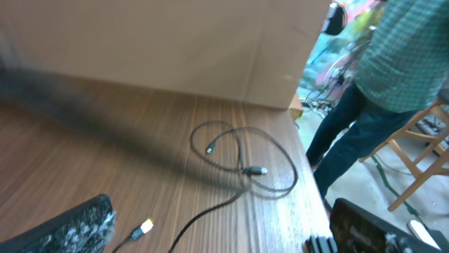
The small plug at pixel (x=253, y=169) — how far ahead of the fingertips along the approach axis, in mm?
Measured along the approach axis, the fingertips are short of the small plug at pixel (x=253, y=169) by 322 millimetres.
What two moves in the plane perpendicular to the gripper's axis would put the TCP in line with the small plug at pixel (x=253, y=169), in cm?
To line the gripper up with the small plug at pixel (x=253, y=169) in its own frame, it should move 6.0 centimetres to the right and 22.1 centimetres down.
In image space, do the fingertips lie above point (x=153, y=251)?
Yes.
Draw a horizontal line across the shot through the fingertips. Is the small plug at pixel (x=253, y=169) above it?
Yes.
